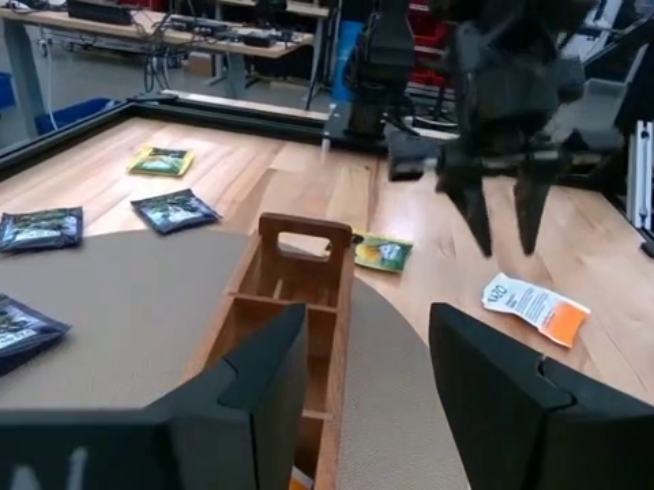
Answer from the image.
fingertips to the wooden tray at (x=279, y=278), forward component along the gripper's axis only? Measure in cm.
Around 22.3 centimeters forward.
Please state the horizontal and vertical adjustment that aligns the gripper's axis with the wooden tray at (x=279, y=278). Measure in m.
Go 0.051 meters to the left and 0.085 meters down.
